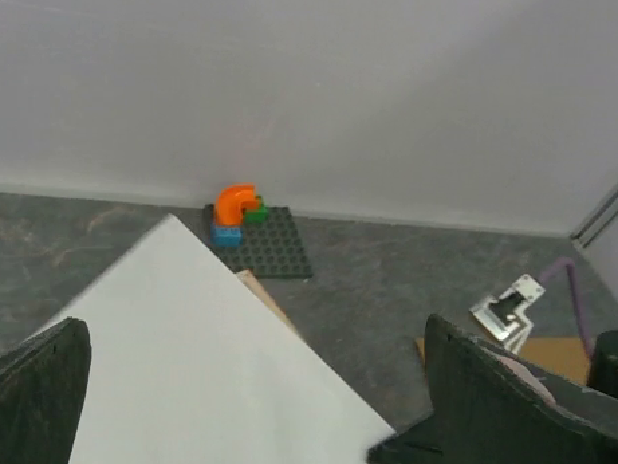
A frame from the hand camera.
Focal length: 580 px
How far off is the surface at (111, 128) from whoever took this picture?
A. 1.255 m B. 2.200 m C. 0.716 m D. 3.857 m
C
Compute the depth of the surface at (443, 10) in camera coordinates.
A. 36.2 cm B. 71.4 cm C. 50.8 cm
B
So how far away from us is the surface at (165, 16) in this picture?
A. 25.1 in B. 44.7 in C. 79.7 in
A
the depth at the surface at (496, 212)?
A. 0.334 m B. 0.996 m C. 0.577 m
B
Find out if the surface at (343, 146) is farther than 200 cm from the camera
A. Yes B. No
B
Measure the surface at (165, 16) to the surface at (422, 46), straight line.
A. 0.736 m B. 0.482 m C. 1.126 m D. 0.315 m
D
